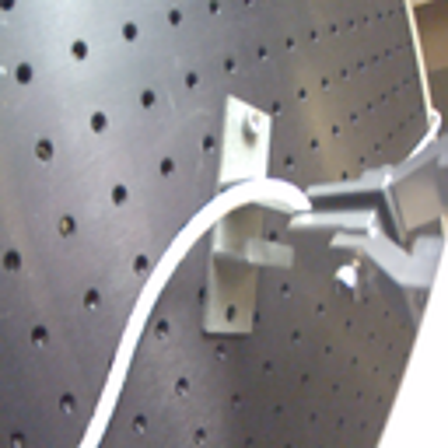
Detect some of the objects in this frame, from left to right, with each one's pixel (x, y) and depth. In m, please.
metal bracket: [239, 246], 0.180 m
silver screw: [253, 124], 0.183 m

